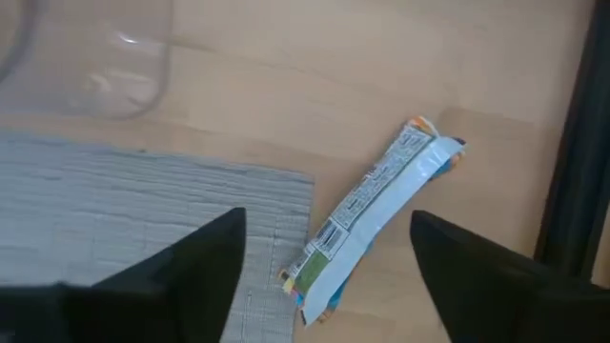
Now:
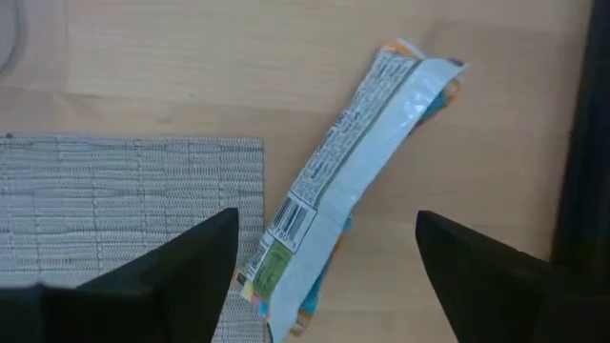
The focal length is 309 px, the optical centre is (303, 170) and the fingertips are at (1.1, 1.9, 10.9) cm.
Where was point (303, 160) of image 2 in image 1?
[342, 195]
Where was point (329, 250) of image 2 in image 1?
[354, 263]
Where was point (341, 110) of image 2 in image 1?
[374, 163]
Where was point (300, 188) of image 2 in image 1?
[339, 215]
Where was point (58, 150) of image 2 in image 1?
[173, 165]
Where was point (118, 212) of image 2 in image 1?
[204, 214]
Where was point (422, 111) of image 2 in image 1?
[433, 172]
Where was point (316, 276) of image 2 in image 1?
[343, 281]
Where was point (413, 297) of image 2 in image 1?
[413, 312]
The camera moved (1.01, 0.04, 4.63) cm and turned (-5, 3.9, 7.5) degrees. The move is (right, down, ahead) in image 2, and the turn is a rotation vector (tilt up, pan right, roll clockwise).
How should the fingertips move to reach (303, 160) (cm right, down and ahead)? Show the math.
In image 1: (342, 195)
Lens distortion: small
With the camera's turn undone = (342, 195) rotated by (5, -3.9, -7.5) degrees = (322, 164)
Disparity in x = 322 - 303 = 19 px
Pixels from centre = 322 - 303 = 19 px
Depth = (focal length * move right - pixels from centre * move ahead) / disparity = (309 * 1.01 - 19 * 4.63) / 19 = (312.09 - 87.97) / 19 = 224.12 / 19 = 11.8 cm
Right of the camera = (x - centre x) * depth / focal length = (303 - 303) * 11.8 / 309 = 0.0 cm
Down from the camera = (y - centre y) * depth / focal length = (160 - 170) * 11.8 / 309 = -0.4 cm
From the fingertips = (right, down, depth) - fingertips = (0.0, -0.4, 11.8) - (1.1, 1.9, 10.9) = (-1.1, -2.3, 0.9) cm
Between the fingers? no
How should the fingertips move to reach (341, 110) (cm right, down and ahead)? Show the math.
In image 1: (374, 163)
Lens distortion: small
With the camera's turn undone = (374, 163) rotated by (5, -3.9, -7.5) degrees = (349, 128)
Disparity in y = 128 - 110 = 18 px
Pixels from centre = 128 - 170 = -42 px
Depth = (focal length * move down - pixels from centre * move ahead) / disparity = (309 * 0.04 - (-42) * 4.63) / 18 = (12.36 - (-194.46)) / 18 = 206.82 / 18 = 11.5 cm
Right of the camera = (x - centre x) * depth / focal length = (341 - 303) * 11.5 / 309 = 1.4 cm
Down from the camera = (y - centre y) * depth / focal length = (110 - 170) * 11.5 / 309 = -2.2 cm
From the fingertips = (right, down, depth) - fingertips = (1.4, -2.2, 11.5) - (1.1, 1.9, 10.9) = (0.3, -4.1, 0.6) cm
Between the fingers? no
